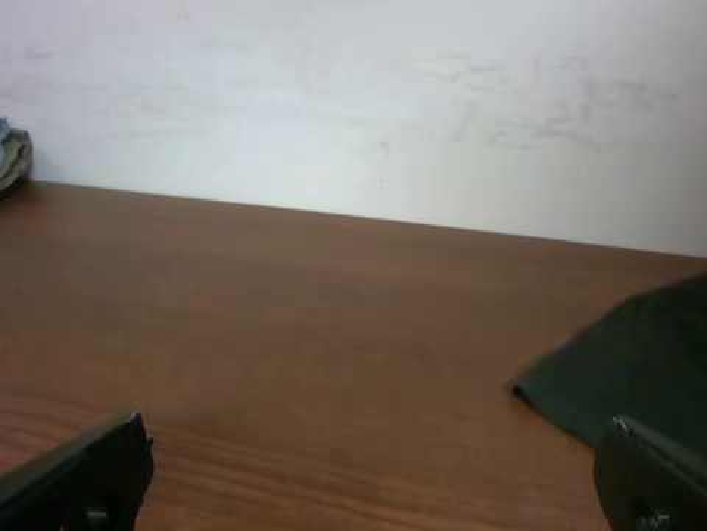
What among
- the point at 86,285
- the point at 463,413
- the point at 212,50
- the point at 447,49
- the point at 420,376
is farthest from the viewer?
the point at 212,50

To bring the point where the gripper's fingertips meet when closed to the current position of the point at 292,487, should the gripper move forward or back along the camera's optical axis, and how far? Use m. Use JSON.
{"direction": "forward", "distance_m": 0.185}

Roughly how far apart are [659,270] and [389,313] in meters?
0.337

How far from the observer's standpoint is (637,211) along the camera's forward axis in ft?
1.886

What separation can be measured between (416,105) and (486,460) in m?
0.412

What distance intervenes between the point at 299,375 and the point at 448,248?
0.896 ft

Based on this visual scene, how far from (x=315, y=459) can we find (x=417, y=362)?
0.121 m

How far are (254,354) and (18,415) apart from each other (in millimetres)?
158

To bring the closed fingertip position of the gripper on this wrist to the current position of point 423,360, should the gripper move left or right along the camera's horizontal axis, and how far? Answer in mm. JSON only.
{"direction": "right", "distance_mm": 53}

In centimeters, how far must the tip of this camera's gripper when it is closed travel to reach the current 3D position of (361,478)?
21.4

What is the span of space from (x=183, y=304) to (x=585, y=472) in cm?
35.1

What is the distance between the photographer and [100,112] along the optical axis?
647 mm

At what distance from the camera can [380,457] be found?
0.300 meters

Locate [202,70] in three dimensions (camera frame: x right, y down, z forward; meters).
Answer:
(-0.185, -0.241, 0.594)

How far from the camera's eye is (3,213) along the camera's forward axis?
60.7cm

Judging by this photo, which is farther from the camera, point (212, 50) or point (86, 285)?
point (212, 50)

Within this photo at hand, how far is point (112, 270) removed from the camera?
1.615 ft

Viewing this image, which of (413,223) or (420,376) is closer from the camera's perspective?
(420,376)

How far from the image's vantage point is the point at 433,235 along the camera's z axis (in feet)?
1.960

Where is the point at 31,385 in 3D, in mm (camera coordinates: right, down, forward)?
(-229, 86, 348)

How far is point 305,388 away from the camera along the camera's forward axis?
13.92 inches

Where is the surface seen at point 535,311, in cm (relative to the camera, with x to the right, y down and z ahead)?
(17.5, 4.5, 45.2)

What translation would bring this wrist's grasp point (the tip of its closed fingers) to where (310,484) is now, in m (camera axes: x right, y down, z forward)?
(-0.029, 0.094, 0.187)

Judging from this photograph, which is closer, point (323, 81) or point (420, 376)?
point (420, 376)

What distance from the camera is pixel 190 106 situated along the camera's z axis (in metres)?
0.618

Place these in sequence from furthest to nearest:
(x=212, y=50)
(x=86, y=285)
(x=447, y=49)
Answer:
(x=212, y=50), (x=447, y=49), (x=86, y=285)

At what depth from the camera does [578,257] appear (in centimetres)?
55.9
